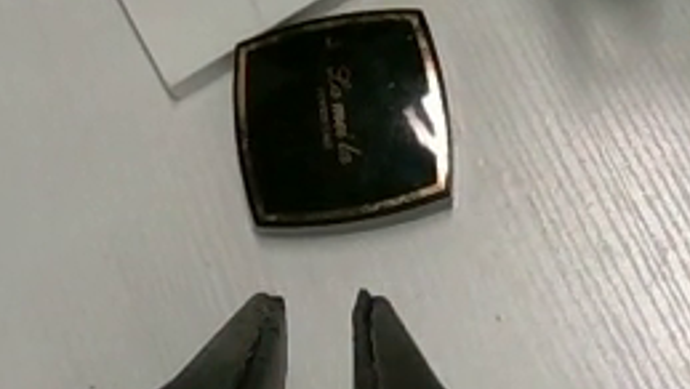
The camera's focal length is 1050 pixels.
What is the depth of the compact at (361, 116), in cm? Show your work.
True span ≈ 6.7 cm
Endpoints: (235, 138), (445, 103)
Span in the image = √((445 − 235)² + (138 − 103)²) = 213 px
Depth = focal length × true span ÷ span in the image = 1050 × 6.7 ÷ 213 = 33.0 cm
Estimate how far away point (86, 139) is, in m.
0.35
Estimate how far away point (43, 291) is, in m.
0.35
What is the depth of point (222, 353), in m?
0.12
